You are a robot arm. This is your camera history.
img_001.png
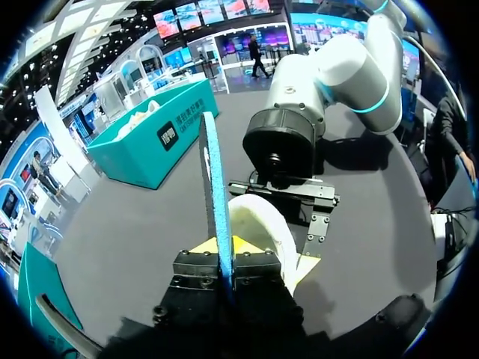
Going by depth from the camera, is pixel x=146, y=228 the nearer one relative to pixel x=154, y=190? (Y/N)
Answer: Y.
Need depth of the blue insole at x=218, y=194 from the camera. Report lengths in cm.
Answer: About 9.2 cm.
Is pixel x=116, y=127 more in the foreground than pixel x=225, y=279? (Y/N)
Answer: N.
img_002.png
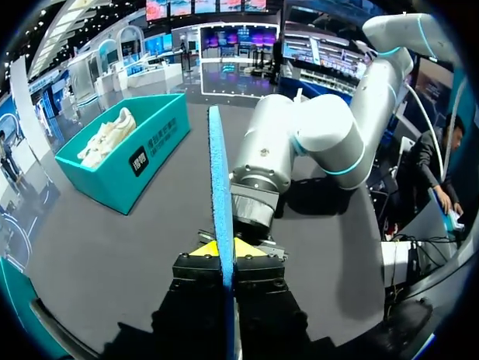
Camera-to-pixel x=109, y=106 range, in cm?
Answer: That's 311.7 cm.
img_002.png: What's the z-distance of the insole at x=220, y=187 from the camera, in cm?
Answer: I'd say 9.3 cm.
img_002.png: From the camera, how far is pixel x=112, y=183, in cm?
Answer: Approximately 25.2 cm.
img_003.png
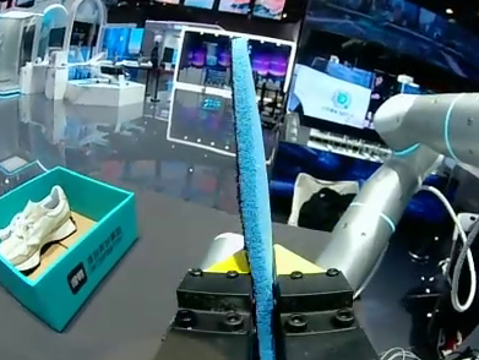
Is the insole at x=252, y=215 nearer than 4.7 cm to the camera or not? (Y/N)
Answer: N.
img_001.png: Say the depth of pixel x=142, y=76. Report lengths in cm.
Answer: Roughly 374.0 cm from the viewpoint.
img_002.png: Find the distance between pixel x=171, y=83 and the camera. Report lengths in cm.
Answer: Approximately 373.9 cm.
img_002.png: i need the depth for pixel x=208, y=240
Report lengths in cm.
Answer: Around 22.7 cm.
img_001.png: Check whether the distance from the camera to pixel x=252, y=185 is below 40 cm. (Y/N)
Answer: Y.
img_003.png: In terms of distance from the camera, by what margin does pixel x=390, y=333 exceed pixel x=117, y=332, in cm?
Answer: That's about 78.9 cm.
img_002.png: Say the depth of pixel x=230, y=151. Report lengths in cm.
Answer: The camera is 47.0 cm from pixel x=230, y=151.
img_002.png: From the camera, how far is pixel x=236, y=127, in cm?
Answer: 57.6 cm from the camera.
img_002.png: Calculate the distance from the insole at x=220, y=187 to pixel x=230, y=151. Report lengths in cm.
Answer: My estimate is 38.7 cm.
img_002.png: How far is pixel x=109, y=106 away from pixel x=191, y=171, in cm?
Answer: My estimate is 479.6 cm.
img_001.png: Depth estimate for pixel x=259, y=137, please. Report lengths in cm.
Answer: That's 13.0 cm.
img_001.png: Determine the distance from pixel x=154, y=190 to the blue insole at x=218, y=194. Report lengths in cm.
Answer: roughly 28.9 cm
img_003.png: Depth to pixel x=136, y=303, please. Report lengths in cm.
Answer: Maybe 48.3 cm.
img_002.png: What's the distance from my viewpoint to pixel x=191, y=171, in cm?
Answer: Estimated at 41.2 cm.
